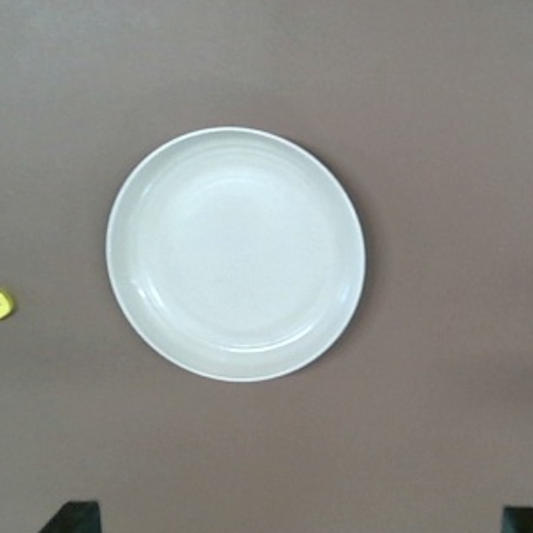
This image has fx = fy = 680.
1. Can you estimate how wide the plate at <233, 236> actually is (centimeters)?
Approx. 20.0 centimeters.
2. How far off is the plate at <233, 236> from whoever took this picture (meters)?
Approx. 0.538 meters.
